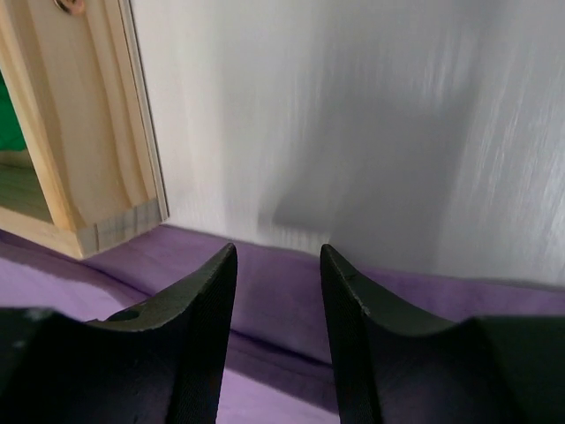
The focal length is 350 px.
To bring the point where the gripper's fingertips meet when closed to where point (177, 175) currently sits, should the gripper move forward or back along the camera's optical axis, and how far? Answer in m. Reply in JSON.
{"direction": "forward", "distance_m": 0.030}

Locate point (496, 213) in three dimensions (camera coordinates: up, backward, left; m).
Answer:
(-0.001, -0.111, -0.069)

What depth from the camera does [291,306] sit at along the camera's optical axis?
0.548 feet

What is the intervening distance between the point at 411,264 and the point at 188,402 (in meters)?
0.093

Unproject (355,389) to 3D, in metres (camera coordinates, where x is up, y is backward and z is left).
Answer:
(-0.042, -0.080, -0.017)

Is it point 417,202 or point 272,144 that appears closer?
point 417,202

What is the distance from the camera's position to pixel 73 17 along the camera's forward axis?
0.133 meters

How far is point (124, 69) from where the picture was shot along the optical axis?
0.508 feet

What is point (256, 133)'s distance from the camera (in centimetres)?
14.7

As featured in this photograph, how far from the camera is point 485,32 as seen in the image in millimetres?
96

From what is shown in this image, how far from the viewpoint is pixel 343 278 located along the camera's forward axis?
106mm

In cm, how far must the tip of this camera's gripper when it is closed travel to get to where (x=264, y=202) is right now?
2.4

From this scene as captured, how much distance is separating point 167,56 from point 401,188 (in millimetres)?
118

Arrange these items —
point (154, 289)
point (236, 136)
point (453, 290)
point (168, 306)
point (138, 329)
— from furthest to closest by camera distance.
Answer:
1. point (154, 289)
2. point (236, 136)
3. point (453, 290)
4. point (168, 306)
5. point (138, 329)

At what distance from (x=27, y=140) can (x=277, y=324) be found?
0.136 meters

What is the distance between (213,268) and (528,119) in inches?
4.17

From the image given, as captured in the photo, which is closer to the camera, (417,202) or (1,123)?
(417,202)

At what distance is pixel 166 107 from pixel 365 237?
0.112 meters

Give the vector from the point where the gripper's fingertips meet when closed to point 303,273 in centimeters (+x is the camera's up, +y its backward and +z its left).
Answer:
(-1.0, -1.0, -1.2)

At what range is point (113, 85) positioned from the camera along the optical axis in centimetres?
15.2

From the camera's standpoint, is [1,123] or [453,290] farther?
[1,123]

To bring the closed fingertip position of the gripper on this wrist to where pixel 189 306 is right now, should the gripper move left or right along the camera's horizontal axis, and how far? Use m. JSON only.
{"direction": "left", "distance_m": 0.020}

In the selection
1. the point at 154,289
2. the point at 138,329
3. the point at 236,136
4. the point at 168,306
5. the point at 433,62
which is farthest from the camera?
the point at 154,289

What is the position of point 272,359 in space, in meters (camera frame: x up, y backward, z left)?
(-0.075, -0.174, 0.006)

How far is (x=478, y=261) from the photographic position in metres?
0.120

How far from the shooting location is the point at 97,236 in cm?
15.8
